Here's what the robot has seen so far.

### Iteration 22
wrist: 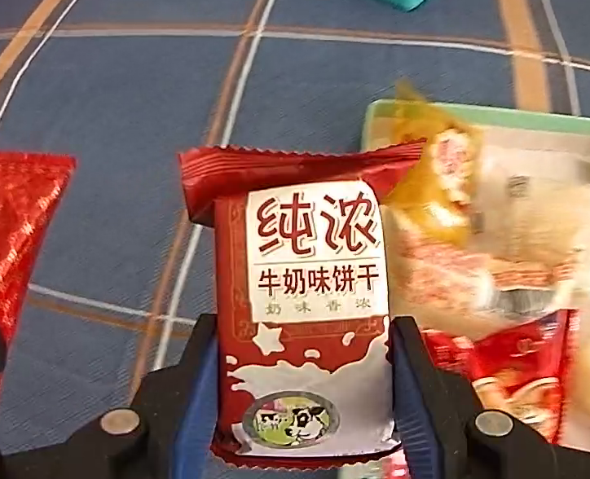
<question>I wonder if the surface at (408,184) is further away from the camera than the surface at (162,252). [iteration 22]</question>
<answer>Nope.</answer>

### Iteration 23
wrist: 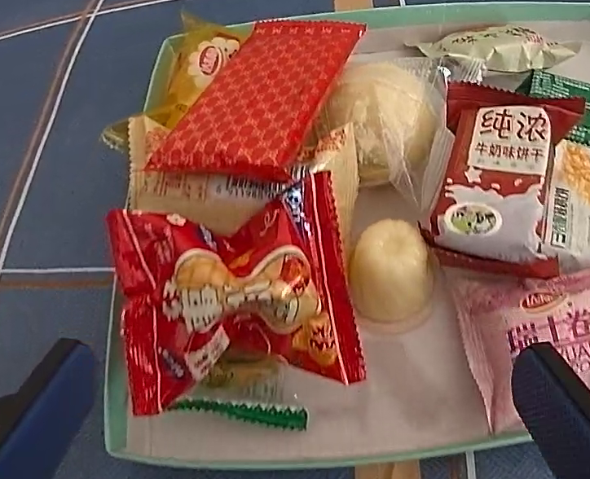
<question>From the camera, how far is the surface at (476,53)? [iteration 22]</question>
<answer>Around 0.333 m.</answer>
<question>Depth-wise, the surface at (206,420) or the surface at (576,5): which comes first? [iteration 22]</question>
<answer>The closer one is the surface at (206,420).</answer>
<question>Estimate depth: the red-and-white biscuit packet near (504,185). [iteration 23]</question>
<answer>Estimated at 0.174 m.</answer>
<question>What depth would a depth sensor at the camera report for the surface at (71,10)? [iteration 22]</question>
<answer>0.405 m.</answer>
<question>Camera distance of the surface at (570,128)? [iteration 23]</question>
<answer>About 0.185 m.</answer>
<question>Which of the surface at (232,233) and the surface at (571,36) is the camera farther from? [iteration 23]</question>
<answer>I think the surface at (571,36).</answer>
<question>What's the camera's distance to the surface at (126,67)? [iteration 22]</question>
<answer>The camera is 0.356 m from the surface at (126,67).</answer>
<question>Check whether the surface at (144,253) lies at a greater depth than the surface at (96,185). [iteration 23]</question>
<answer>Nope.</answer>
